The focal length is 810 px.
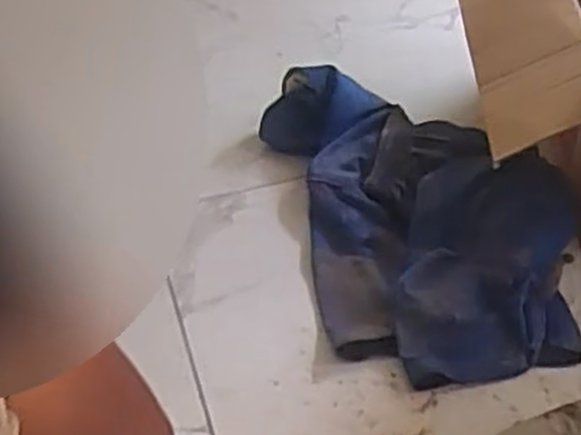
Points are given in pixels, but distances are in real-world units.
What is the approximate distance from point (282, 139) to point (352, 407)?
0.323 metres

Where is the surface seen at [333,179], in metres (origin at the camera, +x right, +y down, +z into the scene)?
(0.043, -0.037, 0.802)

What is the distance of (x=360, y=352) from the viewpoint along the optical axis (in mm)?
687

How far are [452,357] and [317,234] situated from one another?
18.1cm

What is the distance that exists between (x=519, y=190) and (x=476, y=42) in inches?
6.70

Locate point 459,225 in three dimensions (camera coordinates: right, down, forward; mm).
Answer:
(152, 8, 723)

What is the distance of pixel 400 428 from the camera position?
0.644m

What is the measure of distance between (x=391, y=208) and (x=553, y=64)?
0.672ft

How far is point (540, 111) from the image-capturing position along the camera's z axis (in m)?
0.713

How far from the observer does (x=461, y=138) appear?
0.806 meters

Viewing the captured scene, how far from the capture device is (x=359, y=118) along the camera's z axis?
2.766ft

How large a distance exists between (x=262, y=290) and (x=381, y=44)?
395 mm

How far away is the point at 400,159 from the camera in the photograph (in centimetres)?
79.6

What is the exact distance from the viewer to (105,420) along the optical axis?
0.350m

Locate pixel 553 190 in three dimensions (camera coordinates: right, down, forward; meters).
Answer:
(0.238, -0.024, 0.714)

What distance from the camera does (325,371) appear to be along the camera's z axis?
26.95 inches

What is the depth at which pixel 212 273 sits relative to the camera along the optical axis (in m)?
0.770

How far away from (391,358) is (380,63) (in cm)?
41.6
